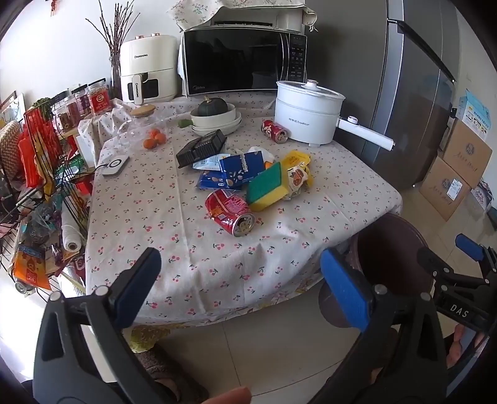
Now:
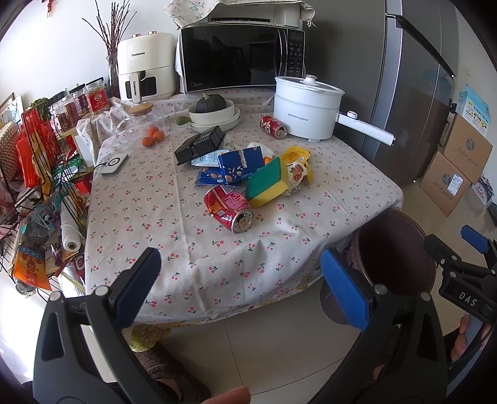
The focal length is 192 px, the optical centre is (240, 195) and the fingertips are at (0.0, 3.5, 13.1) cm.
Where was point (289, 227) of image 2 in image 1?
[288, 231]
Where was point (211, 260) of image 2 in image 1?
[211, 263]
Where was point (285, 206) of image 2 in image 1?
[285, 210]
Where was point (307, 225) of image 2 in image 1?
[306, 230]
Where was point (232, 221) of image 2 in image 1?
[233, 224]
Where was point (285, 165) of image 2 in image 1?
[285, 170]
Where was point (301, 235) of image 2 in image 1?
[300, 239]
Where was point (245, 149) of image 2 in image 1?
[246, 154]
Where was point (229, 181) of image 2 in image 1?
[230, 184]
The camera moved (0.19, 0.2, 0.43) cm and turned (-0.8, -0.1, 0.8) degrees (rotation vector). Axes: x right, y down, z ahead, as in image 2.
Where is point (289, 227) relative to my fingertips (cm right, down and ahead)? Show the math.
Match in image 1: (288, 231)
Lens distortion: small
Corrected for the turn = (288, 231) rotated by (0.8, 0.1, -0.8) degrees = (289, 228)
Disparity in y = 228 - 227 = 1 px, too small to triangulate
Depth by eye ≈ 30.6 cm
Right of the camera ≈ 8.0 cm
Down from the camera ≈ 5.2 cm
Offset = (right, down, depth) - fingertips = (8.0, 5.2, 30.6) - (0.0, 3.5, 13.1) = (8.0, 1.7, 17.5) cm
Would closing now pinch that exact spot? no
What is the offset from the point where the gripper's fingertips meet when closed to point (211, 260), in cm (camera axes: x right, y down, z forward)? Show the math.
Match in image 1: (211, 263)
Lens distortion: small
Corrected for the turn = (211, 263) rotated by (0.8, 0.1, -0.8) degrees = (212, 260)
Disparity in x = 212 - 211 = 1 px, too small to triangulate
Depth by eye ≈ 26.8 cm
Right of the camera ≈ -4.3 cm
Down from the camera ≈ 9.6 cm
Offset = (right, down, depth) - fingertips = (-4.3, 9.6, 26.8) - (0.0, 3.5, 13.1) = (-4.3, 6.1, 13.7) cm
Would closing now pinch that exact spot? no
